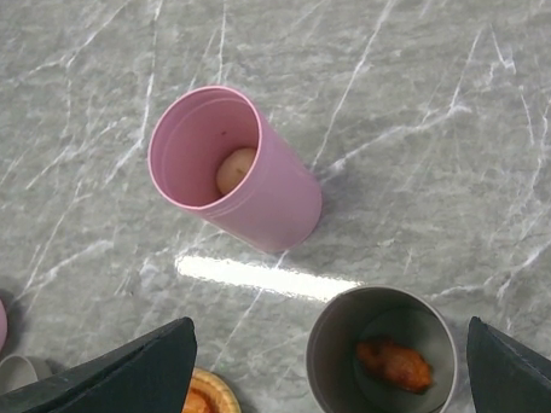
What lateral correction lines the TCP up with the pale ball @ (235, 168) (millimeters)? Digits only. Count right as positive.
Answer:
-108
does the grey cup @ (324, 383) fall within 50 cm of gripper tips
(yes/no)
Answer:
Yes
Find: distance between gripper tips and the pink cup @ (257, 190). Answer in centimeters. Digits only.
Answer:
26.0
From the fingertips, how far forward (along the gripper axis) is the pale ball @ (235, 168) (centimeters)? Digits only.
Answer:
30.3
